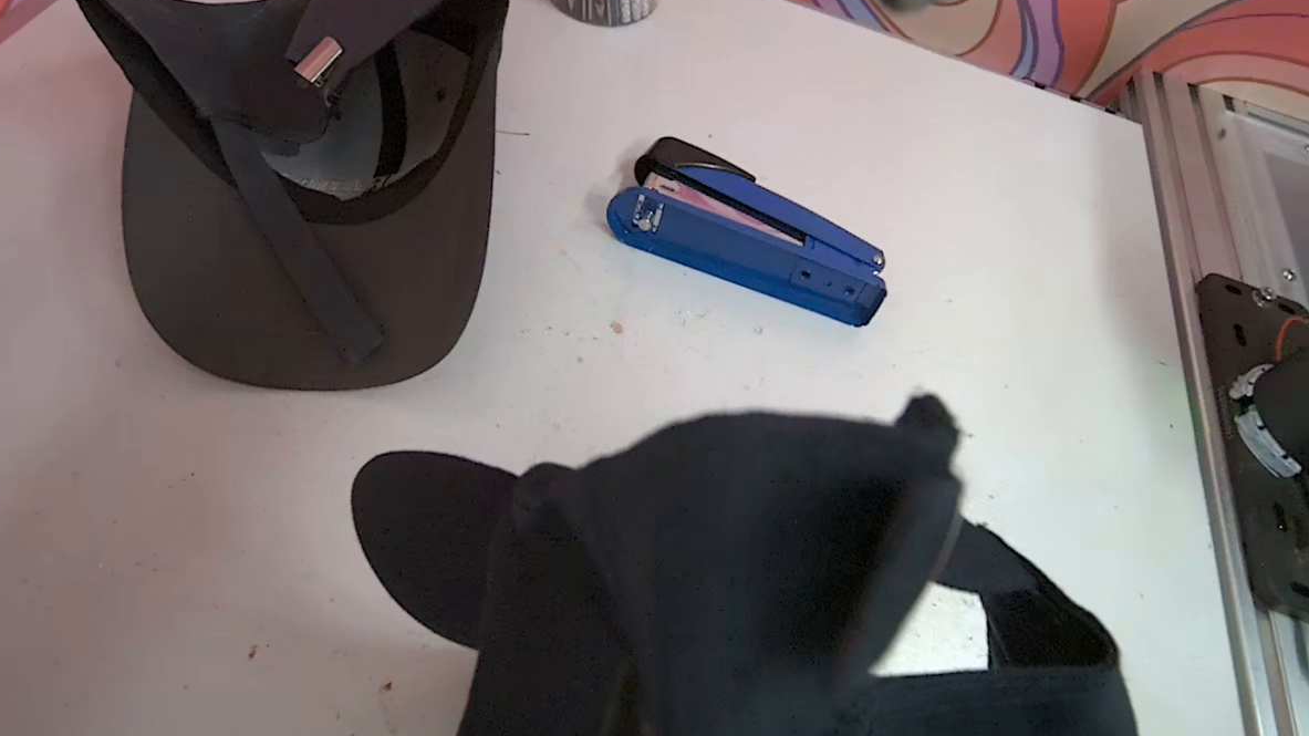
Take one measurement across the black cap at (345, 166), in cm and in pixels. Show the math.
Real span ≈ 17.0 cm
Opposite edges: (122, 207), (494, 139)
Apparent span = sqrt((494 - 122)^2 + (207 - 139)^2) = 378 px
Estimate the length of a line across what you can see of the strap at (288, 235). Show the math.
Real span ≈ 13.0 cm
Opposite edges: (212, 122), (369, 354)
Apparent span = sqrt((369 - 212)^2 + (354 - 122)^2) = 280 px
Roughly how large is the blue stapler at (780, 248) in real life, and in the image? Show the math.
Real span ≈ 14.5 cm
Opposite edges: (636, 184), (885, 295)
Apparent span = sqrt((885 - 636)^2 + (295 - 184)^2) = 273 px
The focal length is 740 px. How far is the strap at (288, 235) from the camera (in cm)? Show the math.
Distance = focal length * real span / apparent span = 740 * 13.0 / 280 = 34.4 cm
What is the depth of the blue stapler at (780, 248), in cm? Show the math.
Distance = focal length * real span / apparent span = 740 * 14.5 / 273 = 39.3 cm
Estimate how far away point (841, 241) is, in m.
0.41
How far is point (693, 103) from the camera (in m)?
0.49
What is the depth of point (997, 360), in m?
0.42
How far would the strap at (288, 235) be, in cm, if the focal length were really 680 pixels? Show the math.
Distance = focal length * real span / apparent span = 680 * 13.0 / 280 = 31.6 cm
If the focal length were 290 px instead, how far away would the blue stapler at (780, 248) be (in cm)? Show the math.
Distance = focal length * real span / apparent span = 290 * 14.5 / 273 = 15.4 cm
